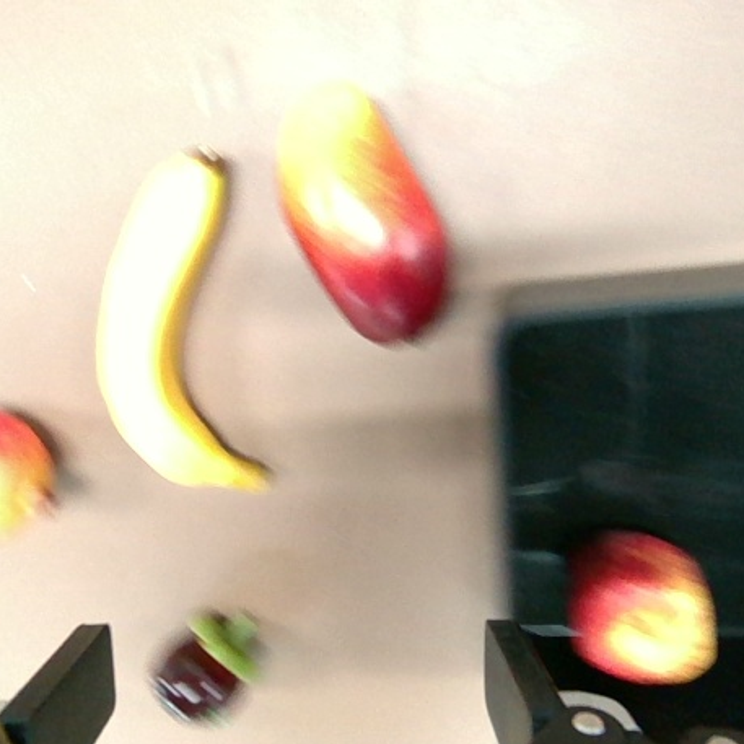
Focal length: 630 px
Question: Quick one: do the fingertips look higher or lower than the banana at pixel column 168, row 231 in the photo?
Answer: lower

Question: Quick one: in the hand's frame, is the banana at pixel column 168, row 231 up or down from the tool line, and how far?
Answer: up 13.1 centimetres

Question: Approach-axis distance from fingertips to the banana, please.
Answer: roughly 16.2 centimetres

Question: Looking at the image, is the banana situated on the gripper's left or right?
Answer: left

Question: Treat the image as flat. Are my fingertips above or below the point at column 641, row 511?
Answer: below

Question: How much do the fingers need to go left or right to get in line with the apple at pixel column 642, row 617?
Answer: right 15.6 centimetres

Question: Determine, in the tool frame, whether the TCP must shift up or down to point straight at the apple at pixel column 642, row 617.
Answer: down

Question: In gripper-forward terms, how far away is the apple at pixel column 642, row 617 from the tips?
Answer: roughly 13.6 centimetres

